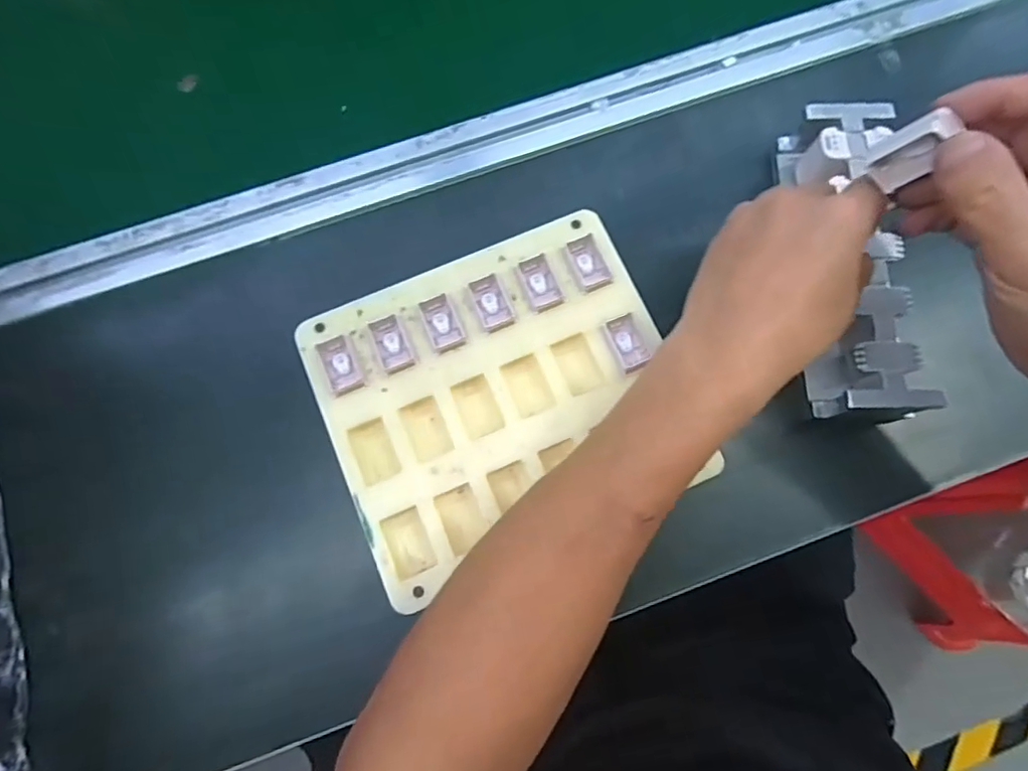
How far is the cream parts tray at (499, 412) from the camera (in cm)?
34.1
